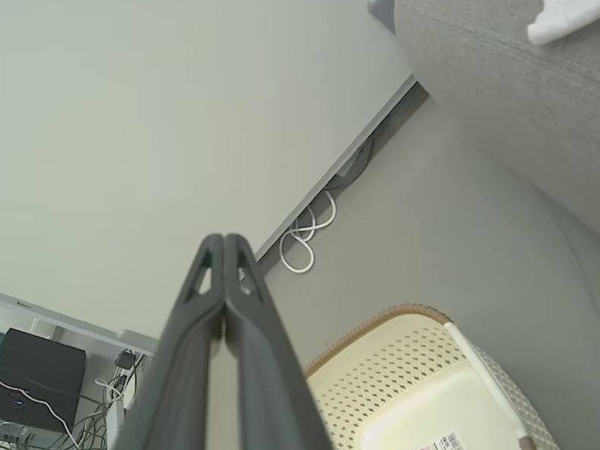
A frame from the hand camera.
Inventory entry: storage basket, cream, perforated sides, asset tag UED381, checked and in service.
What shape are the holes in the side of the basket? They are small and roundish.
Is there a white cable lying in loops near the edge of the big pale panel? Yes, there is.
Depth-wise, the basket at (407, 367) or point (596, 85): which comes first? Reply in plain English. Between the basket at (407, 367) and point (596, 85), the one that comes first in depth is point (596, 85).
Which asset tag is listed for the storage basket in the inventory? The listed asset tag is UED381.
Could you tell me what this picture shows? A closed gripper points over a grey floor toward a cream perforated basket, with a large pale panel, loose cables and a black box on the left and a grey fabric-like surface at the upper right.
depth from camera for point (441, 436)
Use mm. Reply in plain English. Relative to the camera, point (441, 436) sits at a depth of 501 mm.
